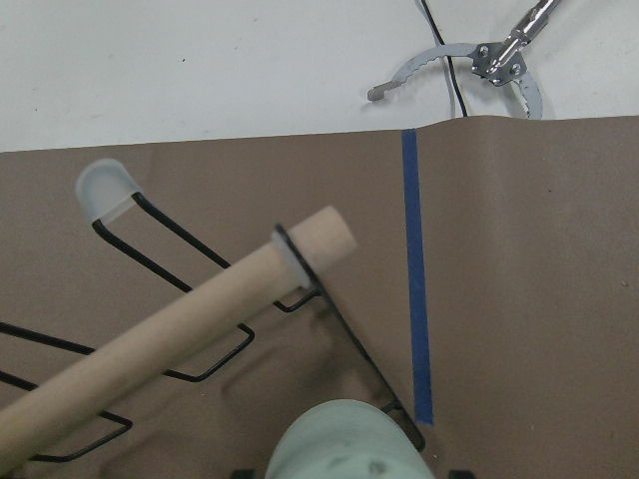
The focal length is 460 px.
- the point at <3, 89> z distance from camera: 555 mm.
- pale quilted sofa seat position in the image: Not visible.
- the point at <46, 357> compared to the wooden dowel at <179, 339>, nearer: The wooden dowel at <179, 339>.
